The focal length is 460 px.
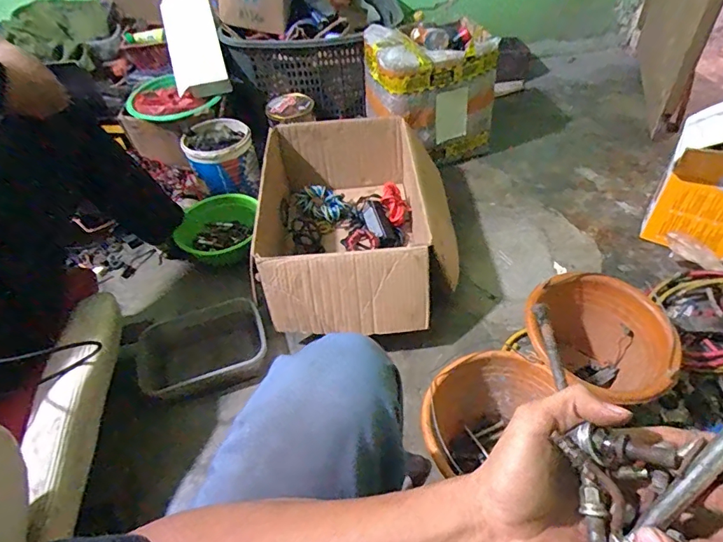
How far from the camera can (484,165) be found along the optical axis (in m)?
1.377

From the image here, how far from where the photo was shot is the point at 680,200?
98.4cm

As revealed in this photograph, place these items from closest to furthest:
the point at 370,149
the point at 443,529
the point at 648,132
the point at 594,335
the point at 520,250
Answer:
the point at 443,529 < the point at 594,335 < the point at 520,250 < the point at 370,149 < the point at 648,132

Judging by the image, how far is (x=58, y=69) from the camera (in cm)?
126.6

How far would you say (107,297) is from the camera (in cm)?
86.5

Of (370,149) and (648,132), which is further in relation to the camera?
(648,132)

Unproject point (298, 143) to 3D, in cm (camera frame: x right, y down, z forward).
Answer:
(-16.6, -34.0, 122.9)

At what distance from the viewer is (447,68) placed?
1.140 metres

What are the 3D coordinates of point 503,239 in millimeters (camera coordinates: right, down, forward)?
(364, -80, 1147)

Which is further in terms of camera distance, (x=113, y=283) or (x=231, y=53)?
(x=231, y=53)

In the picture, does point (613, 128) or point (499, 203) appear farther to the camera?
point (613, 128)

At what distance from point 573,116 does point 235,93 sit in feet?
3.533

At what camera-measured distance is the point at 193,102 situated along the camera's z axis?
4.288 feet

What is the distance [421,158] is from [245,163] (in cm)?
47.7

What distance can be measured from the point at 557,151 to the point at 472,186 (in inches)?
12.06

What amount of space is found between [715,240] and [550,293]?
1.661ft

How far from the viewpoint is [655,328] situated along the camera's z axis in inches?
30.66

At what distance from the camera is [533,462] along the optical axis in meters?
0.261

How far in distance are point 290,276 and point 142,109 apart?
0.750 m

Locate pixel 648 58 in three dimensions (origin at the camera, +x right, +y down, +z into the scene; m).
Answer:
(1.009, -0.744, 1.551)

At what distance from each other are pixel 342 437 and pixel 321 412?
0.025 metres

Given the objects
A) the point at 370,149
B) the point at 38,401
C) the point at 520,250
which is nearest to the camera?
the point at 38,401

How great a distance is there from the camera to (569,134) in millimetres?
1421
